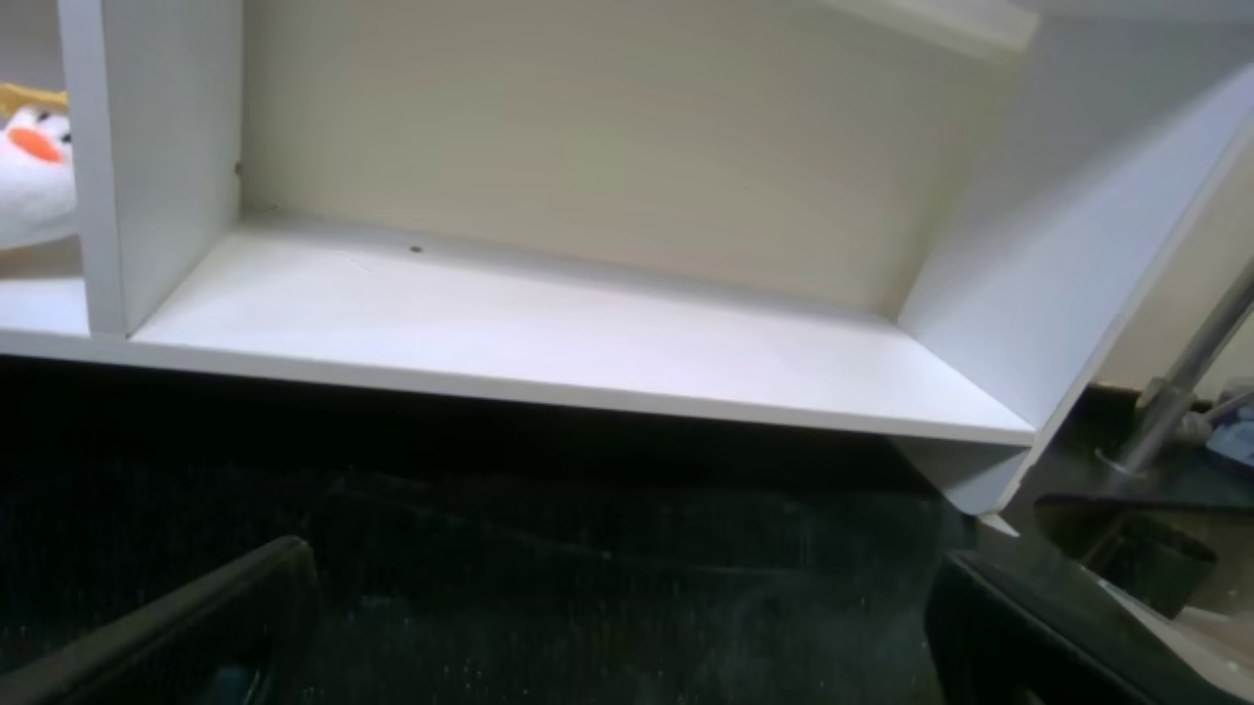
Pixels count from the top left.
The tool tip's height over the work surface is 177 millimeters.
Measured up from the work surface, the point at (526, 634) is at 0 millimeters.
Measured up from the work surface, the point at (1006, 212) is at 205 millimeters.
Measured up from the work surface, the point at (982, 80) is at 292 millimeters.
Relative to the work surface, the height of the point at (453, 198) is 118 millimeters.
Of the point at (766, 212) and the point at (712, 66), the point at (766, 212) is lower.
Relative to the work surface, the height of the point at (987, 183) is 220 millimeters.
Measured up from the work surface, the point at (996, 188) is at 219 millimeters.
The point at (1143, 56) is 321 millimeters above the work surface.
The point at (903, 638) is 0 millimeters above the work surface.
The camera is 246 millimeters above the work surface.
